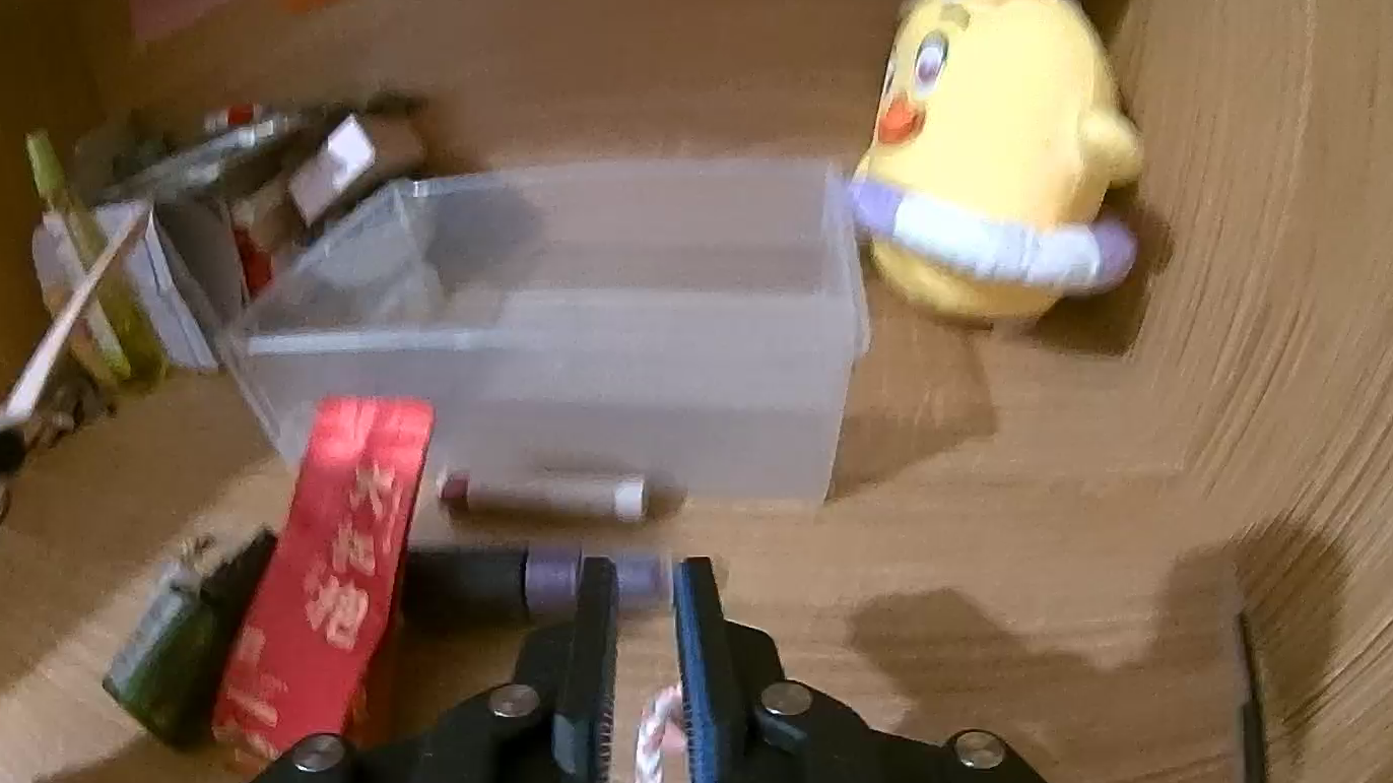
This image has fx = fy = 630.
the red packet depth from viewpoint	166 millimeters.
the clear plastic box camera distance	346 millimeters.
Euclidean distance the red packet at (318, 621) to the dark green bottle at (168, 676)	67 millimeters.
